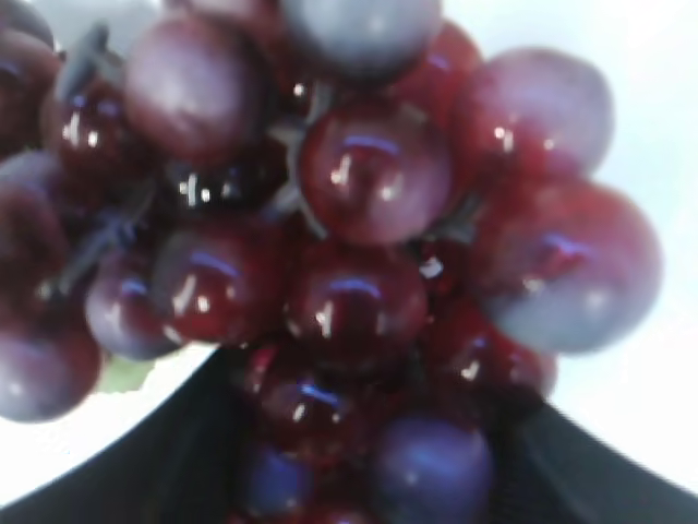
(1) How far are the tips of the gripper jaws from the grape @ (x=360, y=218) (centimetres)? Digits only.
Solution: 4.8
